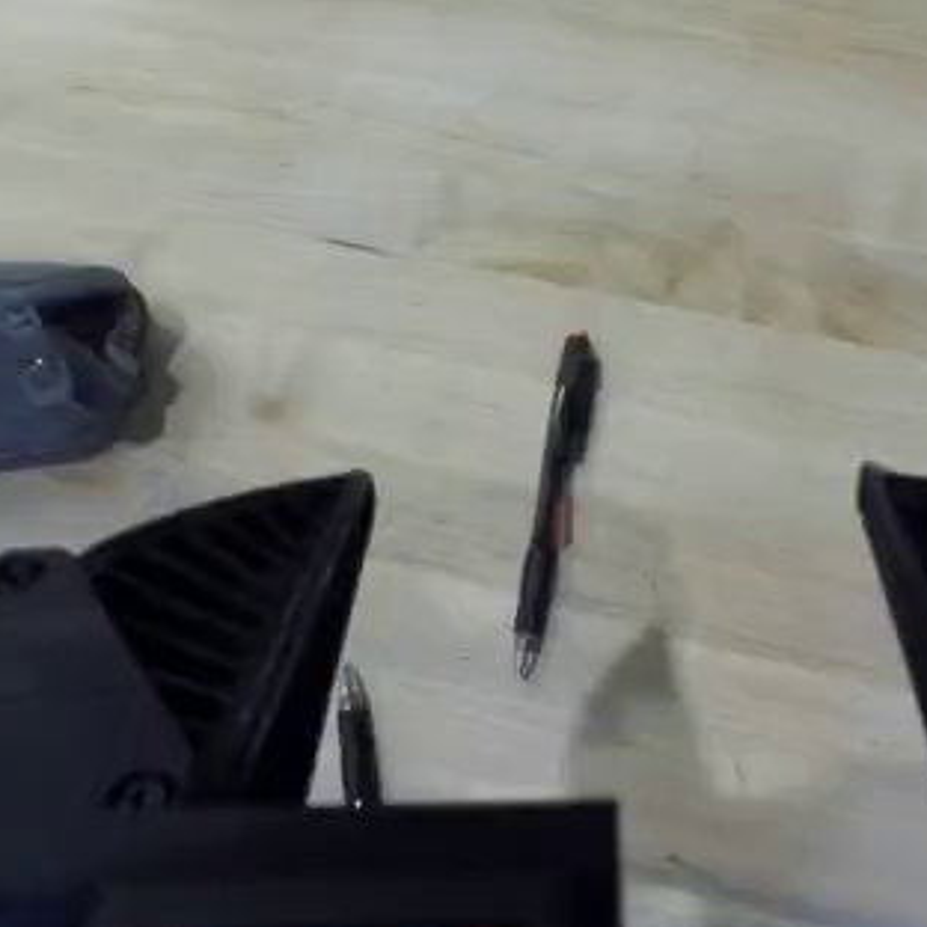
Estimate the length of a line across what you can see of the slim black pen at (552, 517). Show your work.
Physical span ~ 14.4 cm
Edge pixels: (523, 678), (585, 336)
Span in pixels = sqrt((585 - 523)**2 + (678 - 336)**2) = 348 px
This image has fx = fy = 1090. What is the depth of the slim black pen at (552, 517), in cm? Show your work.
Depth = focal length * physical span / span in pixels = 1090 * 14.4 / 348 = 45.1 cm
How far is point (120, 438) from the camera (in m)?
0.482
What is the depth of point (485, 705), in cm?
42.8
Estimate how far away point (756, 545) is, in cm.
43.7
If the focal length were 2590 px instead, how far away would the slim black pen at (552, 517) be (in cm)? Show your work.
Depth = focal length * physical span / span in pixels = 2590 * 14.4 / 348 = 107.2 cm
